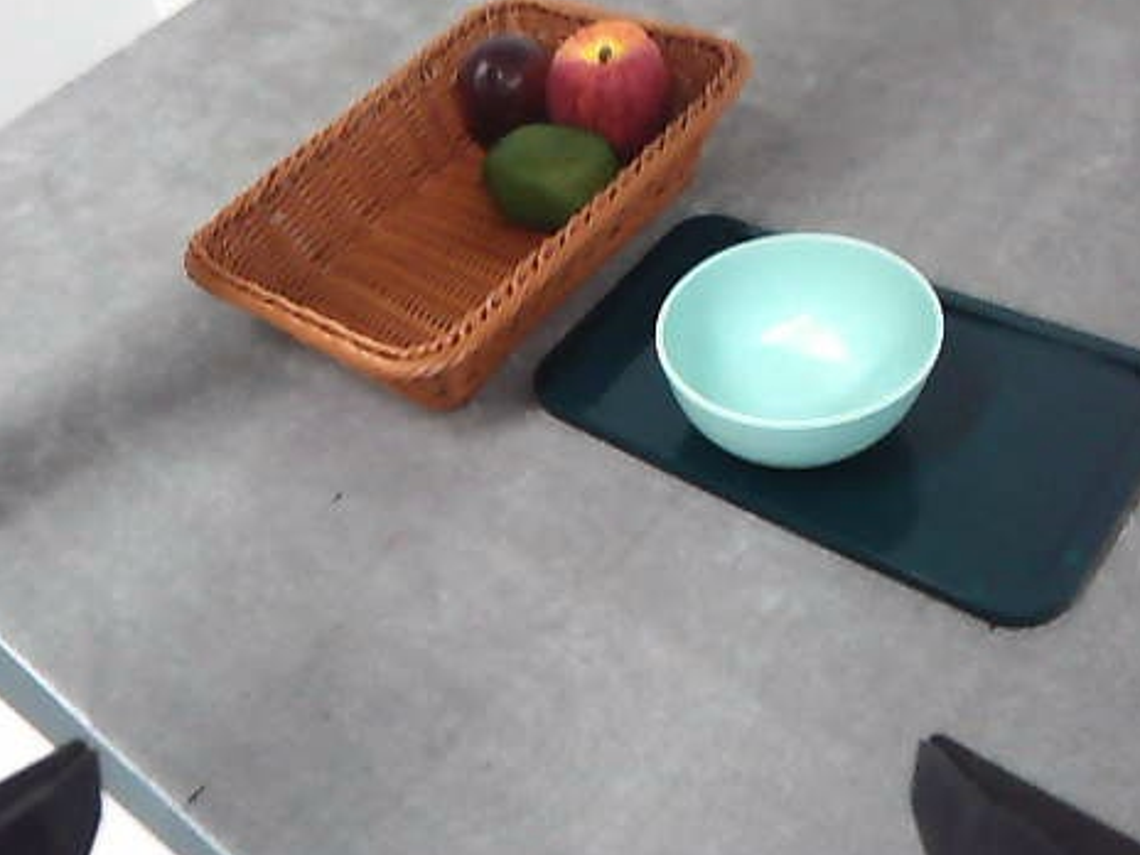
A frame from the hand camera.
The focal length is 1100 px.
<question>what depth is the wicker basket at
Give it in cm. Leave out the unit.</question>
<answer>64.6</answer>
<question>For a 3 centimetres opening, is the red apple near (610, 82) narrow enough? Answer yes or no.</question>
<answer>no</answer>
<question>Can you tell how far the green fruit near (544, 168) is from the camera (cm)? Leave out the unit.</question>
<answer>58.2</answer>
